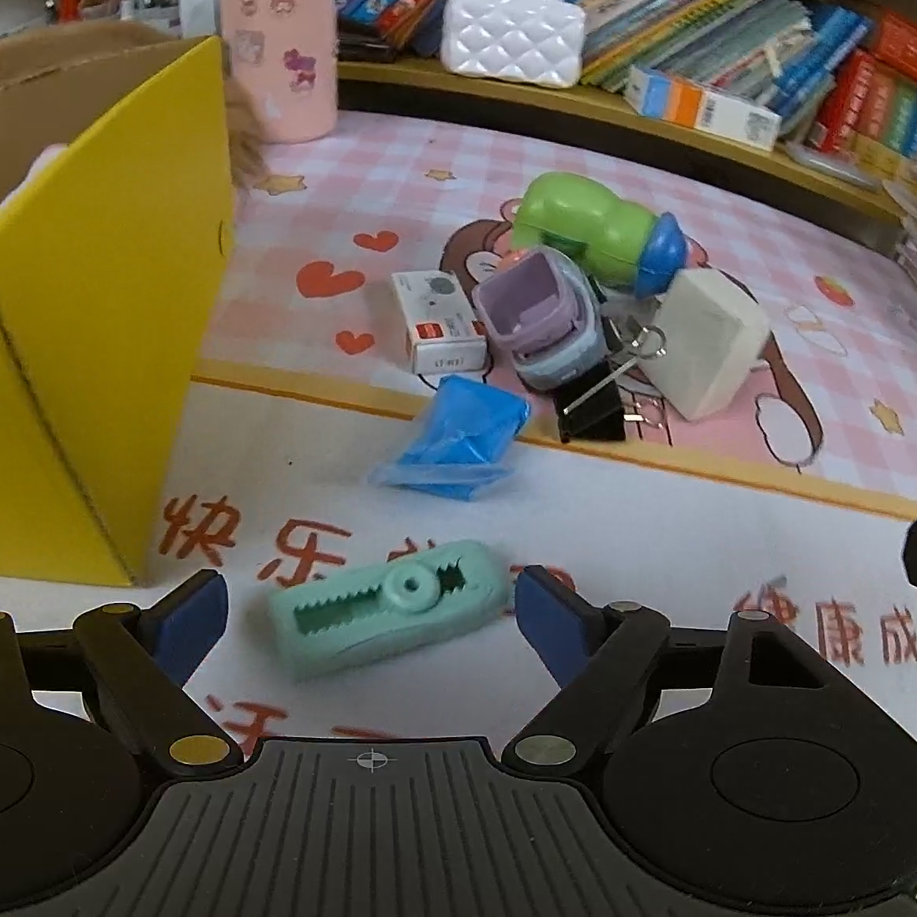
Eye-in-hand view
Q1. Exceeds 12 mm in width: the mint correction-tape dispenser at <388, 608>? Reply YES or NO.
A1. YES

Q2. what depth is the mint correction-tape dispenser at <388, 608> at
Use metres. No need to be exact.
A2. 0.15 m

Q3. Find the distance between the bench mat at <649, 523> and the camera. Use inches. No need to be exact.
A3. 8 in

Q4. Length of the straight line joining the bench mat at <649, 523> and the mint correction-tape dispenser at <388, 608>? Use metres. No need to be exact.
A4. 0.10 m

